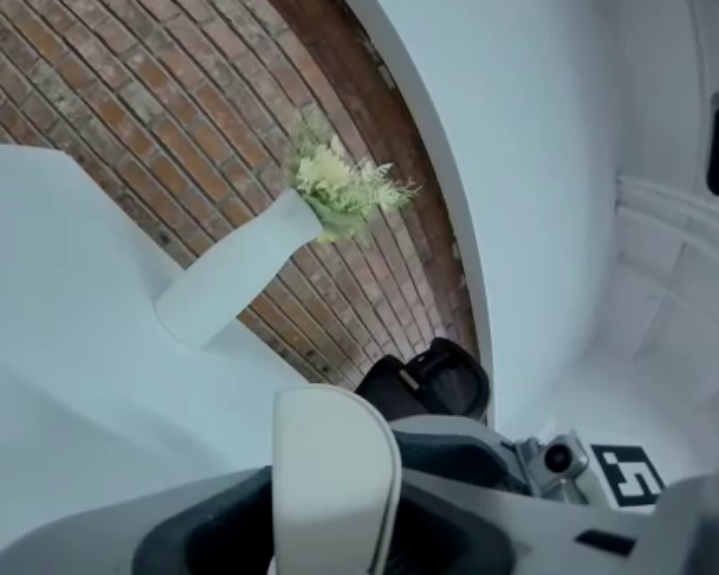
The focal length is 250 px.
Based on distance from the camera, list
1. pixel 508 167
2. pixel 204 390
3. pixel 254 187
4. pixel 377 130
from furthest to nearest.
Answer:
pixel 508 167 → pixel 377 130 → pixel 254 187 → pixel 204 390

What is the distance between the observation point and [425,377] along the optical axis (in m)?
0.653

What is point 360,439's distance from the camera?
0.083 meters

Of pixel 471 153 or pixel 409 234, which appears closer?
pixel 471 153

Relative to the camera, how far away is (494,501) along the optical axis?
5.8 cm

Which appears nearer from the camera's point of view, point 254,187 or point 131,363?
point 131,363

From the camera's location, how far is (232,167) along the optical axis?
1.814ft

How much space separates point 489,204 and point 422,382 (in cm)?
59.3

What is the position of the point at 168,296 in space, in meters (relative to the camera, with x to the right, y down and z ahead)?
(-0.246, 0.002, 0.277)

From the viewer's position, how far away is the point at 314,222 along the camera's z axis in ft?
1.058

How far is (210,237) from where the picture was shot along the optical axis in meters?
0.580

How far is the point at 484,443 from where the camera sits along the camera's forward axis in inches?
5.59

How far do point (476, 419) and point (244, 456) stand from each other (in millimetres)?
562

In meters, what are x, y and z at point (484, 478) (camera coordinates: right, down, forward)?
(0.089, 0.121, 0.133)

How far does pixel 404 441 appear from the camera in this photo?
0.130 metres

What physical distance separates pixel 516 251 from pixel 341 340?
2.503 ft

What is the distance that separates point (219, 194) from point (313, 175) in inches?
15.75

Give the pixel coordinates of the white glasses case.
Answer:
[331,483]
